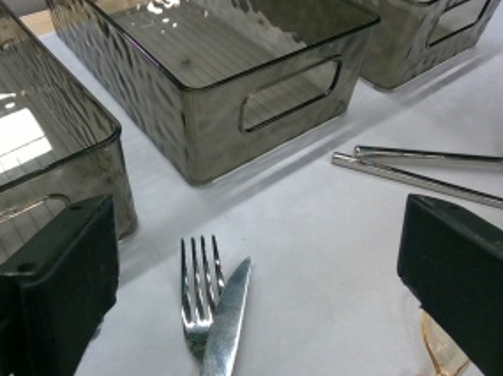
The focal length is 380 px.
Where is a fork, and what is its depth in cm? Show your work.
Pixel: (202, 285)
Edge pixels: (201, 237), (204, 352)
Apparent size = sqrt((204 - 201)**2 + (352 - 237)**2) = 115 px
True size ~ 5.9 cm
Depth = focal length * true size / apparent size = 380 * 5.9 / 115 = 19.5 cm
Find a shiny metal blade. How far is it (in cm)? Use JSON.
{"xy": [219, 353], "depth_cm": 17.7}
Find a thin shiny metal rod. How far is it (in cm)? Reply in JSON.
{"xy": [343, 159], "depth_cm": 26.6}
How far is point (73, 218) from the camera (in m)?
0.083
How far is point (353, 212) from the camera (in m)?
0.242
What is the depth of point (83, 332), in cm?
7.7
